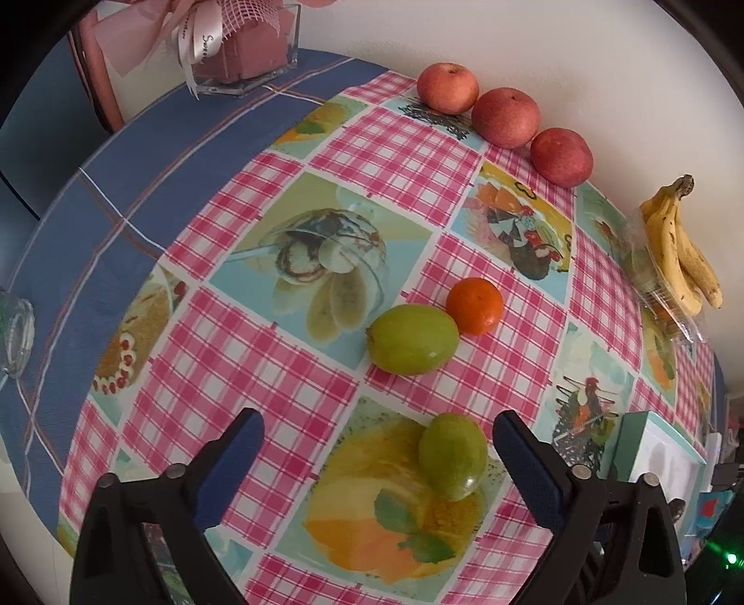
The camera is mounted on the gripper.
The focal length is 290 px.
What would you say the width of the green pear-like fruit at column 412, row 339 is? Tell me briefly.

Something like 0.05 meters.

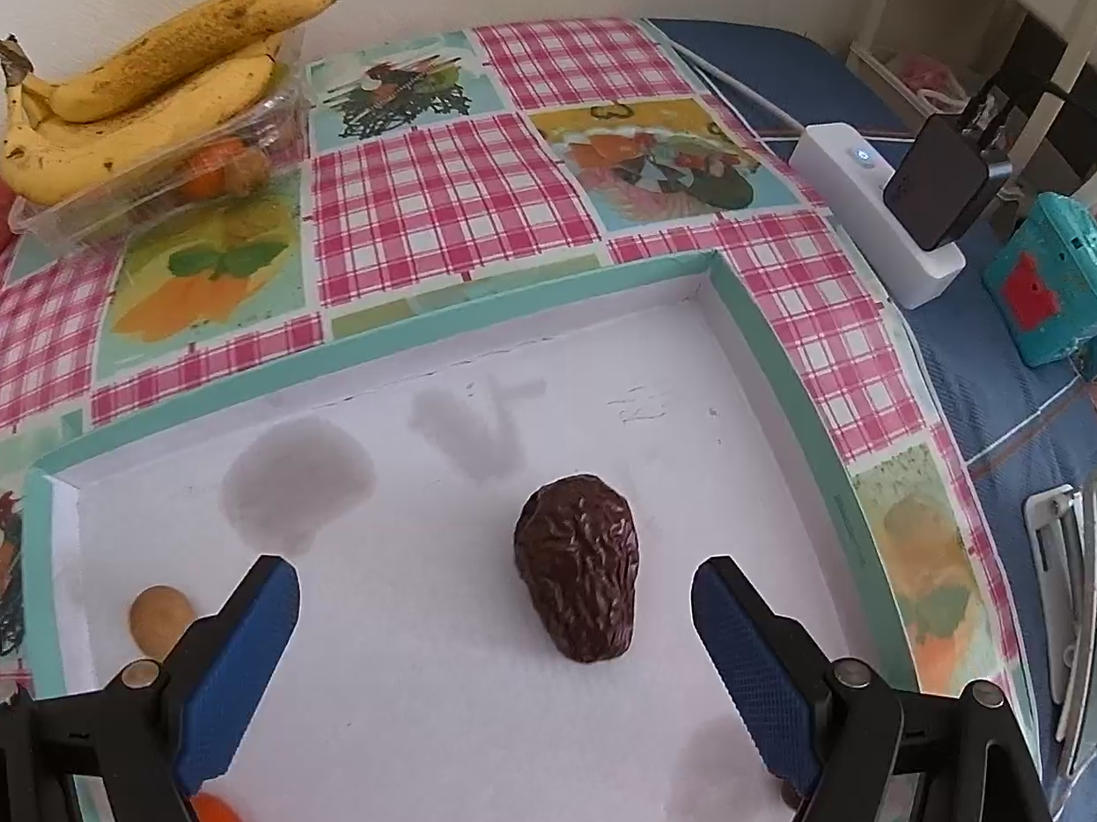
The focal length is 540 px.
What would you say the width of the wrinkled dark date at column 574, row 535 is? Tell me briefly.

Something like 0.03 meters.

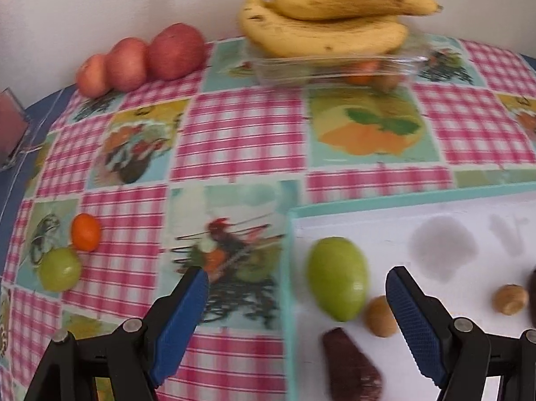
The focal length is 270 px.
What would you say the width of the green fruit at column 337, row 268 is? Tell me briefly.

Something like 0.04 meters.

